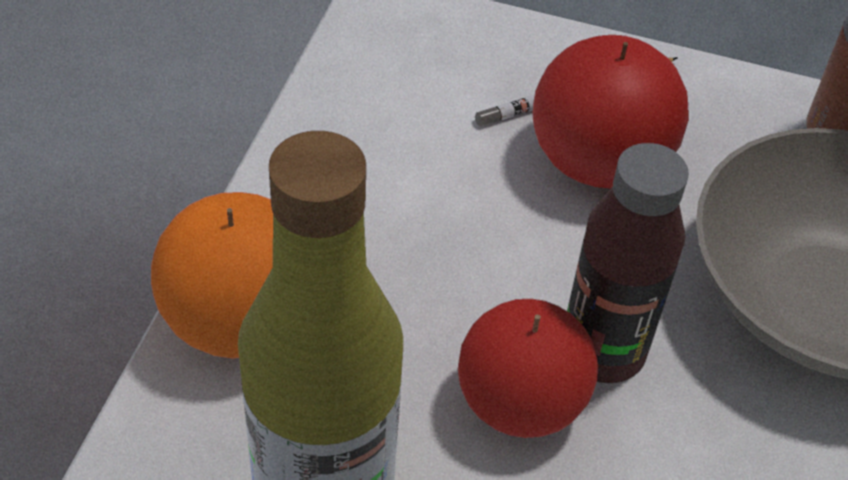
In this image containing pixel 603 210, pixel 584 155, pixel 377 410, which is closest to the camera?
pixel 377 410

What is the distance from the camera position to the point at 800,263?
67.1cm

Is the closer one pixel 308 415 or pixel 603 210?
pixel 308 415

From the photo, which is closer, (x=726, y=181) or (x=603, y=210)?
(x=603, y=210)

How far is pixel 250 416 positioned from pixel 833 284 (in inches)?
13.39

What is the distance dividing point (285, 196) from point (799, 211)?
0.389m

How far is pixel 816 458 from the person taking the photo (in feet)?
1.968

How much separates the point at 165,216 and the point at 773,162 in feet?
3.326

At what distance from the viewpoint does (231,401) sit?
60.4 cm

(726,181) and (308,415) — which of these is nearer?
(308,415)

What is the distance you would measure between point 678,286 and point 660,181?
0.473ft

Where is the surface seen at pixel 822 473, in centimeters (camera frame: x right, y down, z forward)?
(18.6, 10.9, 59.5)

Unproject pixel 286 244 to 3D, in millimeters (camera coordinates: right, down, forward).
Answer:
(-43, 1, 402)

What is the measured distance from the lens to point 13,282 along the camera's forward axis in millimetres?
1482

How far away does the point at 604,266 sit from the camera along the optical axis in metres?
0.560

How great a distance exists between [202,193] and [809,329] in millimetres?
1058

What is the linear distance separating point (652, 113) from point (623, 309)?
0.410 ft

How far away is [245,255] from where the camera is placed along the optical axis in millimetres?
570

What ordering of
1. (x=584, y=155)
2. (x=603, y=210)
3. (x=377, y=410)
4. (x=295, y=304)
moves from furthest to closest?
(x=584, y=155) → (x=603, y=210) → (x=377, y=410) → (x=295, y=304)

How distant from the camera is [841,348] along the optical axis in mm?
636

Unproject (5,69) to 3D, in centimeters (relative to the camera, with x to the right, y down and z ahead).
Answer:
(-56.2, -22.9, 170.8)

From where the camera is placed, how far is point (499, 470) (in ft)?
1.927

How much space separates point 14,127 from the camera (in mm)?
1640
